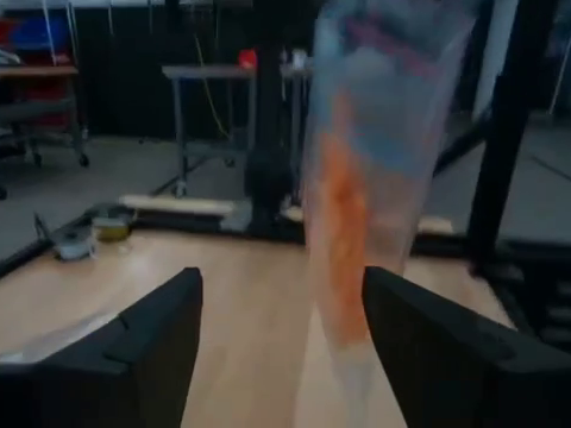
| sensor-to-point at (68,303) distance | 51 cm |
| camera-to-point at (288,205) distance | 77 cm |
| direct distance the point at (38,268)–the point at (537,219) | 304 cm |
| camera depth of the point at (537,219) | 277 cm |
